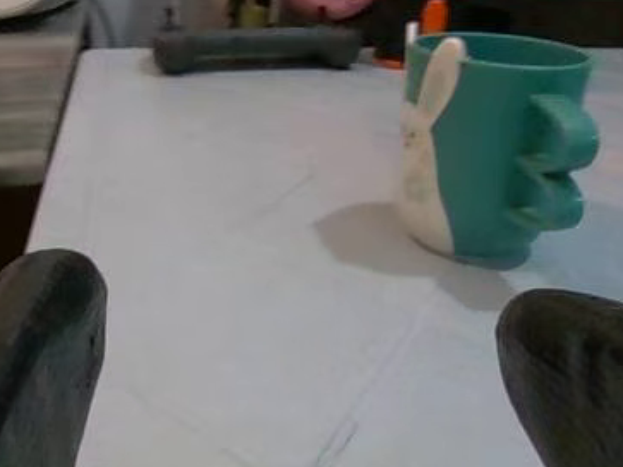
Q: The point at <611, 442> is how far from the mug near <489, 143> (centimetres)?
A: Approximately 22.8 cm
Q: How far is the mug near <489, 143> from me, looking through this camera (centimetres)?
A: Approximately 29.3 cm
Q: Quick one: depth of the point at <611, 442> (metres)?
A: Approximately 0.077 m
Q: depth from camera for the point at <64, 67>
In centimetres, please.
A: Approximately 61.5 cm
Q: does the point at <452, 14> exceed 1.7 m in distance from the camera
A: Nope
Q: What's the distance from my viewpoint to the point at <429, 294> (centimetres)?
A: Approximately 31.3 cm
